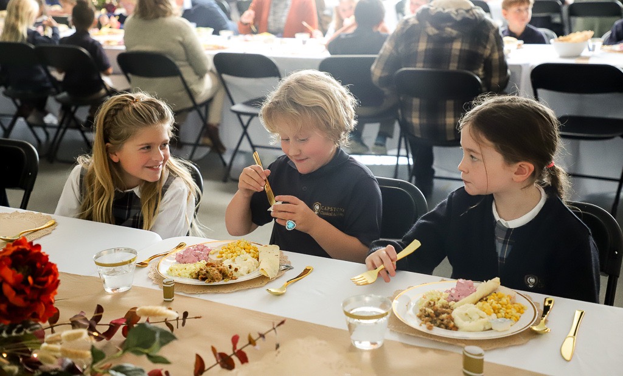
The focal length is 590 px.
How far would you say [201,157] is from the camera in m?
4.52

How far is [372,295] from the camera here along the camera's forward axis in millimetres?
956

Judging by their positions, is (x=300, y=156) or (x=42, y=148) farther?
(x=42, y=148)

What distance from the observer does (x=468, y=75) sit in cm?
285

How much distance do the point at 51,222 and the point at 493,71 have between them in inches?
92.1

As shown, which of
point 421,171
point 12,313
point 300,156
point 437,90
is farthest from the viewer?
point 421,171

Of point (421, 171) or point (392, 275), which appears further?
point (421, 171)

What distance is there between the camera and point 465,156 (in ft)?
4.55

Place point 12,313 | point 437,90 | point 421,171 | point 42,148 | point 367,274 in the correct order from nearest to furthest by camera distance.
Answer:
point 12,313
point 367,274
point 437,90
point 421,171
point 42,148

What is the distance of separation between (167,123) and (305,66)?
2.02 m

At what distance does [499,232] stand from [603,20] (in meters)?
5.10

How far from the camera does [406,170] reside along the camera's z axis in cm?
407

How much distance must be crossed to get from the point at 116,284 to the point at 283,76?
2.83 m

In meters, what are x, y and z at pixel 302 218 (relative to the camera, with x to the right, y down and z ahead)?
(-0.02, 0.08, 1.47)

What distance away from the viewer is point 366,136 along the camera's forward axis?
3941mm

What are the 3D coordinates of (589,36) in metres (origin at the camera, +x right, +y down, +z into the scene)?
(1.62, -0.88, 3.40)

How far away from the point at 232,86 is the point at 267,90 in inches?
11.4

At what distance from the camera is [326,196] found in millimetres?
1681

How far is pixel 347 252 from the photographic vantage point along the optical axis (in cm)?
157

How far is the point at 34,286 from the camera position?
0.70m

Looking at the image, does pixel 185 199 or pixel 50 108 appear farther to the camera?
pixel 50 108

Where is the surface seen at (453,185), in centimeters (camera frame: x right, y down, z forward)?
(91, -1, 376)

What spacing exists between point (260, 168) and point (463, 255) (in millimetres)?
571
